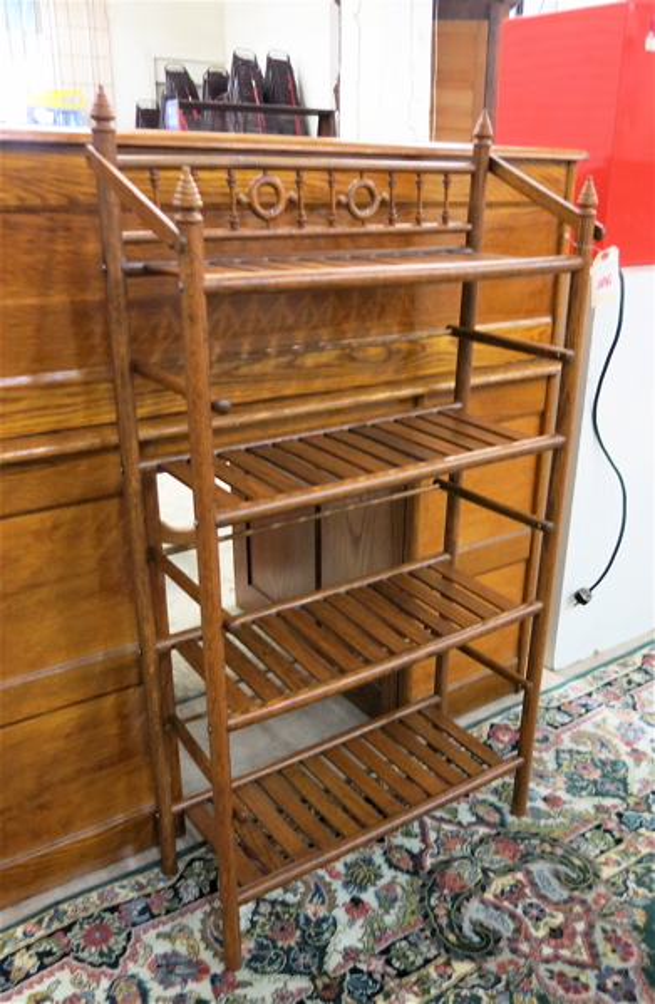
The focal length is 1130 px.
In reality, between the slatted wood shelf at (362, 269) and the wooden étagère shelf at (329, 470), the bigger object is the wooden étagère shelf.
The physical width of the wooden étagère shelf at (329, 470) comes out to 0.65 m.
